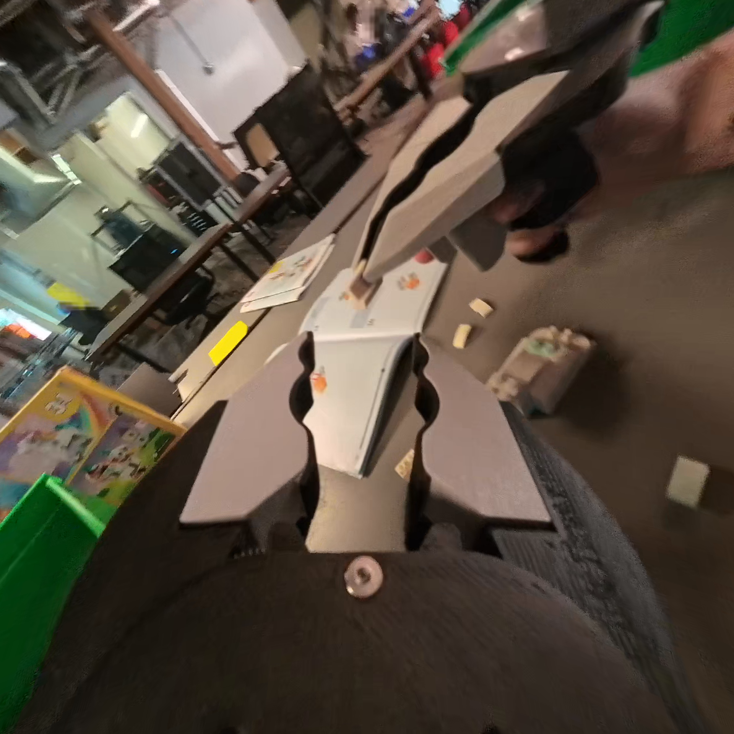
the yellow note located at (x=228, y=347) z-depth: 50.1 centimetres
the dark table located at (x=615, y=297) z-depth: 17.9 centimetres
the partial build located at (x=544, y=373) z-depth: 16.0 centimetres
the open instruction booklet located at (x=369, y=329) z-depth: 29.4 centimetres
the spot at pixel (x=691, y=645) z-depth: 9.7 centimetres
